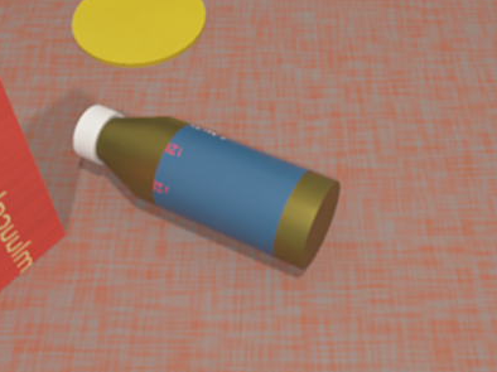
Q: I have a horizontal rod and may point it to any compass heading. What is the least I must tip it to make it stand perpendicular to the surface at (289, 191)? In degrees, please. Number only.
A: 82
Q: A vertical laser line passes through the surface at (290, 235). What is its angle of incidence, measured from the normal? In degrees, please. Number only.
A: 56
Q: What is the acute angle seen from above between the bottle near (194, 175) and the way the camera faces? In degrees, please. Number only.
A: 60
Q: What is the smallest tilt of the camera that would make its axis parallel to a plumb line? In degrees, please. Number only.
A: 37
